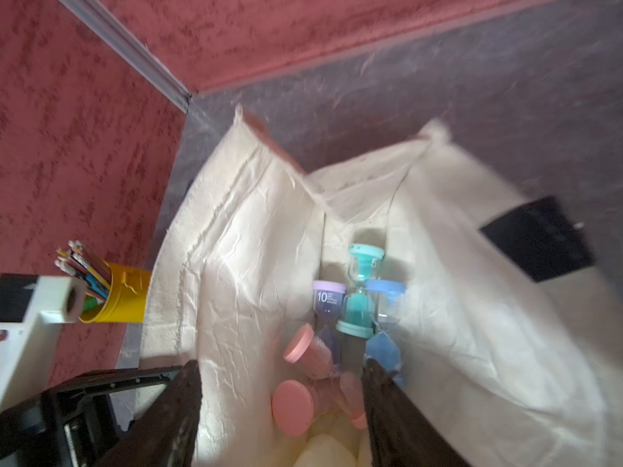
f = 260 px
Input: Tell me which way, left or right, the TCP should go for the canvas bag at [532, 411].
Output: Right for the canvas bag at [532, 411].
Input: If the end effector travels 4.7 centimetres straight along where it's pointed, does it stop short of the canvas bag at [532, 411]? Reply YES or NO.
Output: NO
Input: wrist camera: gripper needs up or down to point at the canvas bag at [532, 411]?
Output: Down, in its own frame.
